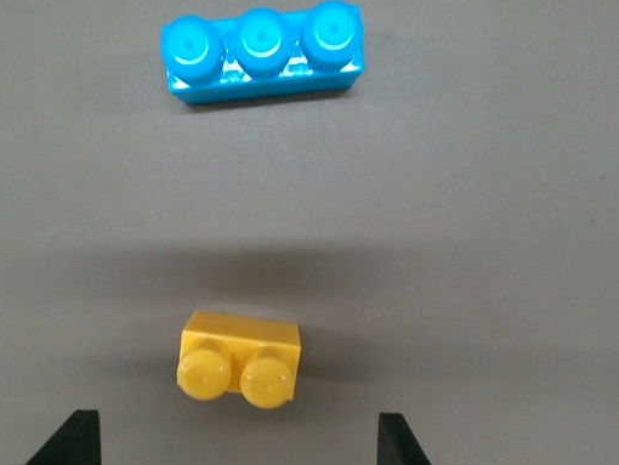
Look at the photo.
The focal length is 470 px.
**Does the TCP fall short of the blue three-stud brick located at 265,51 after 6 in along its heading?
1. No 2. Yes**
1

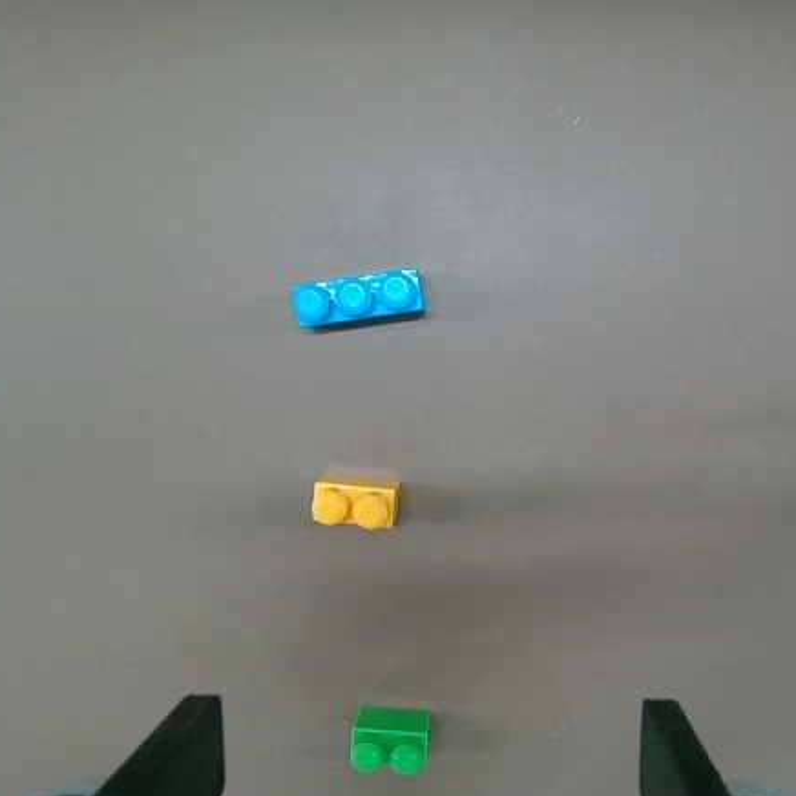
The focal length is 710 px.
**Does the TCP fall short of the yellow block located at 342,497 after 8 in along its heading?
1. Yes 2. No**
1

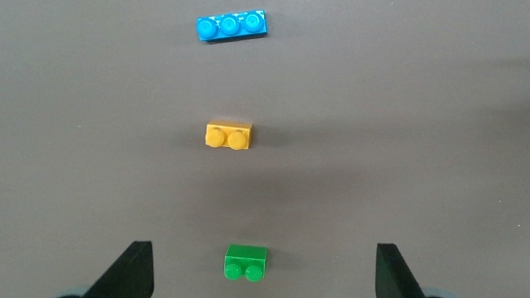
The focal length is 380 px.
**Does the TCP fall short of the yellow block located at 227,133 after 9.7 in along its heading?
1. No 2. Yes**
2

